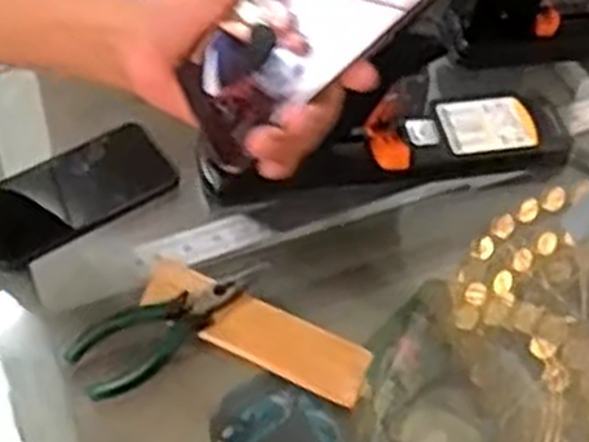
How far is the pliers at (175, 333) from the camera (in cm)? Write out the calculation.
Edge pixels: (68, 364), (261, 268)
True size across the line of sight ≈ 16.0 cm
Apparent size = √((261 − 68)² + (364 − 268)²) = 216 px
Focal length ≈ 980 px
Distance = focal length × true size ÷ apparent size = 980 × 16.0 ÷ 216 = 72.6 cm
